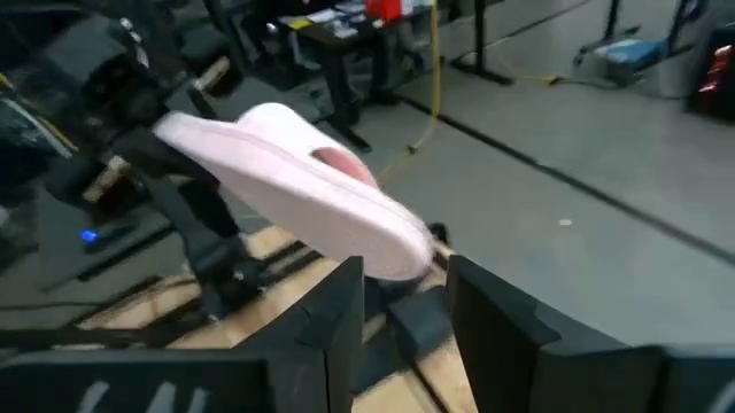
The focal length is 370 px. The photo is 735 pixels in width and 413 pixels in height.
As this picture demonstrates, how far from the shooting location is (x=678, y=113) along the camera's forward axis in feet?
8.340

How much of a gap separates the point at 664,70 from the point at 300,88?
3084 millimetres

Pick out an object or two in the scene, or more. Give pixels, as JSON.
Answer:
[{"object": "held slide", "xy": [299, 189]}]

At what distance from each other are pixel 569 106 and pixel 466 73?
1117 mm

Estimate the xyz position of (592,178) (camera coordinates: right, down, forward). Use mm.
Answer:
(1297, -173, 2215)

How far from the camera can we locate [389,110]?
11.008 ft

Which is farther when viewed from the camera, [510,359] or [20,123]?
[20,123]

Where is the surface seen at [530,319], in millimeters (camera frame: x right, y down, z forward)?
(28, 21, 68)

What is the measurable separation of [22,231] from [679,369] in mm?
3719

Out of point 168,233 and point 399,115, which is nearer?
point 168,233

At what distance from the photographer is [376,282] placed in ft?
2.220

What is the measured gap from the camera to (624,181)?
7.017ft

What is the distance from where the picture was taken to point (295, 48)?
3.420 metres

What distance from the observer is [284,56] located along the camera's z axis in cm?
349.3

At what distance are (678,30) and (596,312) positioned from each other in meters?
2.349

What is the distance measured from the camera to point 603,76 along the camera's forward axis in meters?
3.085

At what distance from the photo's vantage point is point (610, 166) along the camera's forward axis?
7.402 ft

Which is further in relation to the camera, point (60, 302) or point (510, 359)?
point (60, 302)
